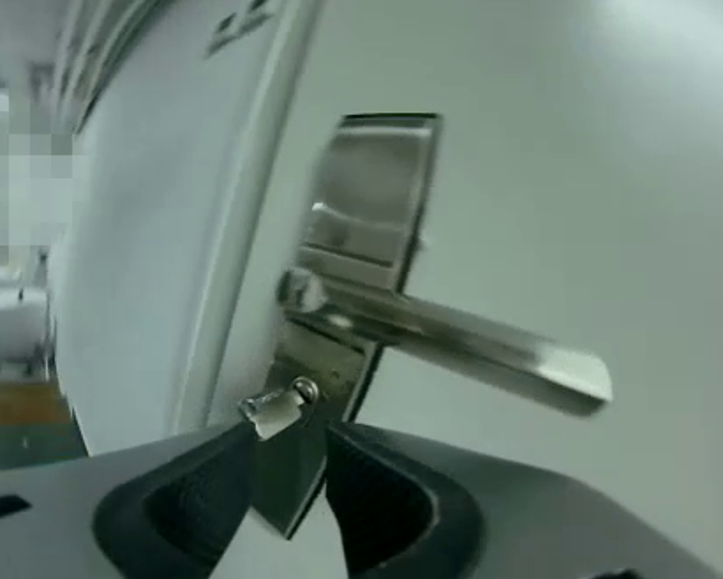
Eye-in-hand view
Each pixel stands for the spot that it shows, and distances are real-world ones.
> Give me the direct distance from the point at column 501, row 263 to the point at column 298, row 346. A rough figure will do.
About 0.14 meters
> Guess how far the point at column 62, row 382 is from the lens. A rough figure will do.
About 0.90 meters
> In this picture, how far from the camera is the door handle near column 459, row 330? A rough figure will do.
About 0.17 meters
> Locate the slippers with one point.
Can't see any slippers
